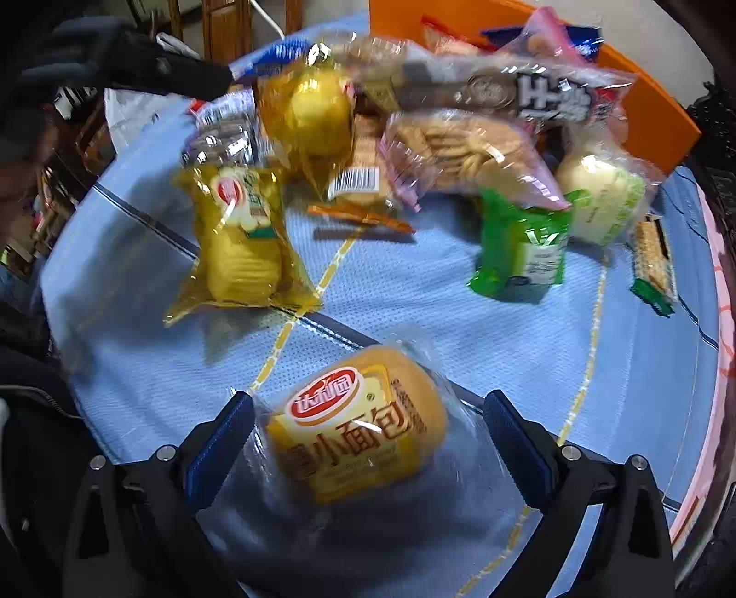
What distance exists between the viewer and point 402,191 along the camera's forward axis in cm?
12.0

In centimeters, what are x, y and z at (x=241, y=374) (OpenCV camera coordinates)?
(-6.5, 3.1, 13.0)

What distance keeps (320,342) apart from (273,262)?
4.4cm

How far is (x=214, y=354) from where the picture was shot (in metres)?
0.13

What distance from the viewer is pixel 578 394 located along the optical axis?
0.391 ft

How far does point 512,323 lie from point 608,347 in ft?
0.24

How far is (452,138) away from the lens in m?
0.10

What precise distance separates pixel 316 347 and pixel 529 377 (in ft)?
0.35

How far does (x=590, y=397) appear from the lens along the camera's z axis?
118 mm

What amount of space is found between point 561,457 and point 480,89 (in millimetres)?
150

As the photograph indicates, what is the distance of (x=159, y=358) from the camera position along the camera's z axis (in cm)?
13.3

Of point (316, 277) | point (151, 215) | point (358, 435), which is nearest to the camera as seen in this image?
point (358, 435)

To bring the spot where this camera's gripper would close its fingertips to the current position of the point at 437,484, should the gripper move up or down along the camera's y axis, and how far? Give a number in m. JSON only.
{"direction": "down", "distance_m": 0.042}

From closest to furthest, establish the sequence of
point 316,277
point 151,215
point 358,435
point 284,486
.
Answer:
1. point 358,435
2. point 284,486
3. point 316,277
4. point 151,215

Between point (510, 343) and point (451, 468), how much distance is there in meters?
0.07

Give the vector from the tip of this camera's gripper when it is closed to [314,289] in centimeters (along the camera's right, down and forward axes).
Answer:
(-2.9, -4.9, 1.3)

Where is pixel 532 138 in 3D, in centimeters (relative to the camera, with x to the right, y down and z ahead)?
(8.4, -9.0, 10.7)

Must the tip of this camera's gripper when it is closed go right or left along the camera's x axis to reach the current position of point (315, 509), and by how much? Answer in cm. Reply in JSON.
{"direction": "left", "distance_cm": 2.7}

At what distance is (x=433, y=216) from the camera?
0.503 ft

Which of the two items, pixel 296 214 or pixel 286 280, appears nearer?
pixel 286 280

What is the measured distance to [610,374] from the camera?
12.1 cm

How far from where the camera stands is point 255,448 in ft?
0.39

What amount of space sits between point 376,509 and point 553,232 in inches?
5.73

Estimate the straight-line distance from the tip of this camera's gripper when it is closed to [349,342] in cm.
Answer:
2.5

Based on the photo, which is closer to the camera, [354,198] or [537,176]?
[537,176]

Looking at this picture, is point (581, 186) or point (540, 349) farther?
point (540, 349)

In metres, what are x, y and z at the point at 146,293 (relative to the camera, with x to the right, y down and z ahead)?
(-0.149, -0.013, 0.146)
